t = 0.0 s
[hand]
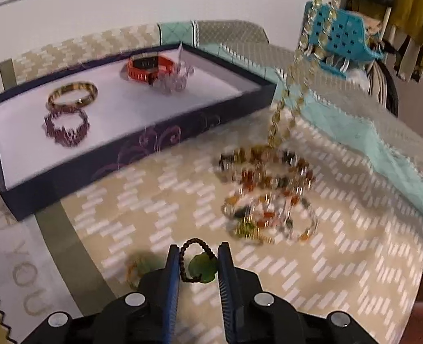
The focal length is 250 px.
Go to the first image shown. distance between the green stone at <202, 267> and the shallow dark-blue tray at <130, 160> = 10.9 centimetres
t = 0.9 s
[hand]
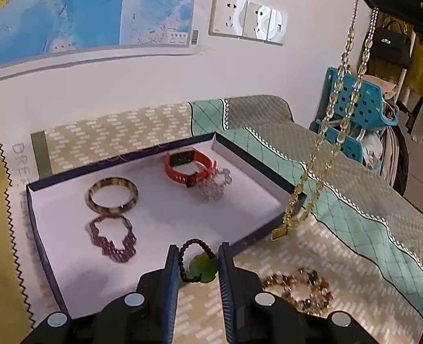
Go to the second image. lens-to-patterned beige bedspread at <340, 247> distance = 28.5 centimetres
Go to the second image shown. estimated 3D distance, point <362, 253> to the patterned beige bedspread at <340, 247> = 3.5 centimetres
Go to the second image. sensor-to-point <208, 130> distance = 52.5 centimetres
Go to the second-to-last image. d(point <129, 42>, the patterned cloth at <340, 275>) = 45.5 centimetres
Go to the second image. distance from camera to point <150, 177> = 32.9 centimetres
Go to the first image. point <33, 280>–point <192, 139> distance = 17.4 centimetres
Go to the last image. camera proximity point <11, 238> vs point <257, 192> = point <11, 238>
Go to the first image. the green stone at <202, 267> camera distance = 12.4 centimetres
